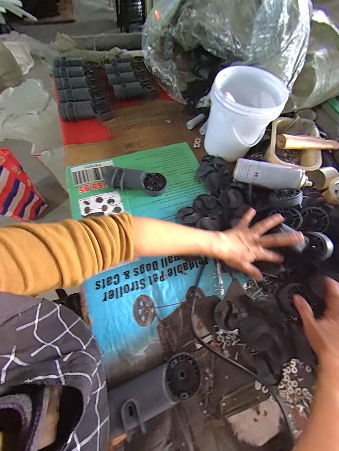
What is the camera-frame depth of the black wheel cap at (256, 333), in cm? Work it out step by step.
Edges: (255, 316), (255, 351)
Physical size parallel to the image plane ≈ 6.9 cm
Size in the image = 351 - 316 = 35 px
Focal length ≈ 170 px
Depth = focal length * physical size / size in the image = 170 * 6.9 / 35 = 33.5 cm
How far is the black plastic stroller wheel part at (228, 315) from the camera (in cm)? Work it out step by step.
Edges: (227, 299), (227, 331)
Physical size parallel to the image plane ≈ 6.4 cm
Size in the image = 331 - 299 = 32 px
Depth = focal length * physical size / size in the image = 170 * 6.4 / 32 = 34.0 cm
